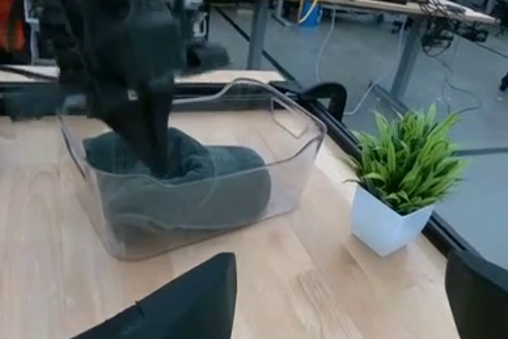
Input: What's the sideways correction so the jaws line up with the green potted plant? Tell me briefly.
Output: 10 cm right.
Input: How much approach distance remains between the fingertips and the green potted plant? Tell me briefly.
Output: Approximately 31 cm.
